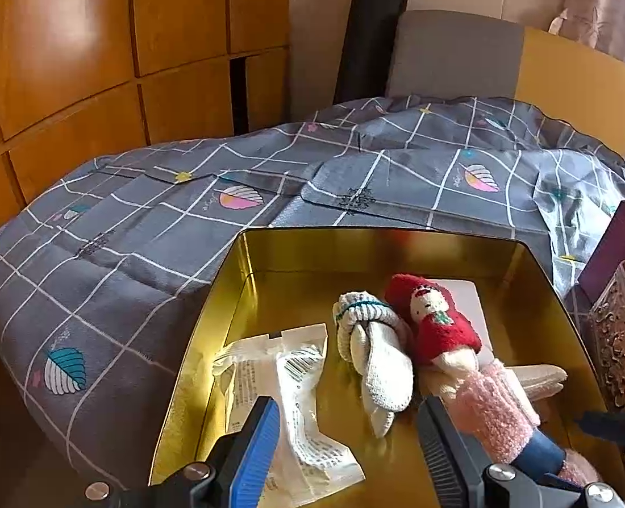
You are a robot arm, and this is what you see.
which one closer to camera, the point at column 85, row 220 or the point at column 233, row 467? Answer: point at column 233, row 467
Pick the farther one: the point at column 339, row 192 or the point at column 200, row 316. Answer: point at column 339, row 192
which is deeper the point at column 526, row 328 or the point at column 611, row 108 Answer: point at column 611, row 108
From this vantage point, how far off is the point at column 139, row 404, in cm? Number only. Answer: 23.4
